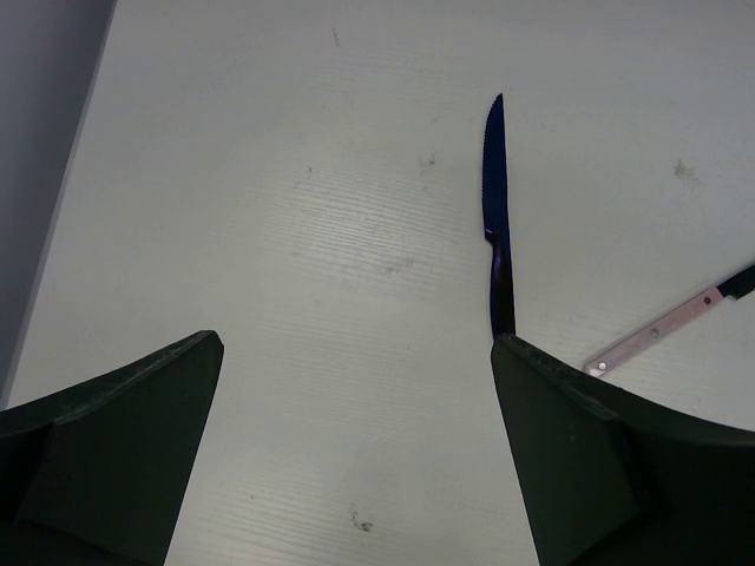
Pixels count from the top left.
teleop check: sideways distance from claw to the knife at (740,283)?
A. right: 10.8 inches
B. left: 10.8 inches

A

Given the gripper's current pointing direction, how far ahead of the fingertips is the knife at (740,283)?
A. 2.5 inches
B. 5.3 inches
C. 11.5 inches

B

